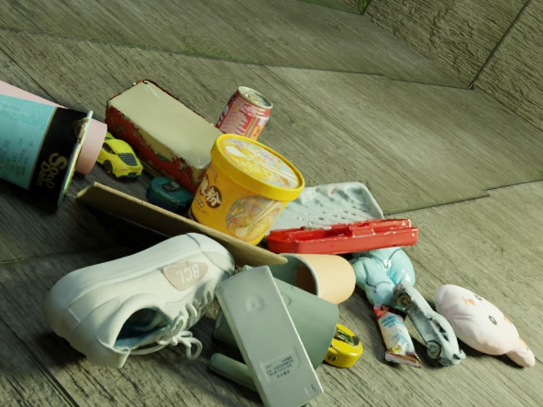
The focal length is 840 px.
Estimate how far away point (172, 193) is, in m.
1.03
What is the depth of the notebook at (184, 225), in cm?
89.9
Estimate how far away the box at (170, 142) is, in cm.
109.3
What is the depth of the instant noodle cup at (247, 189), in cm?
101.5
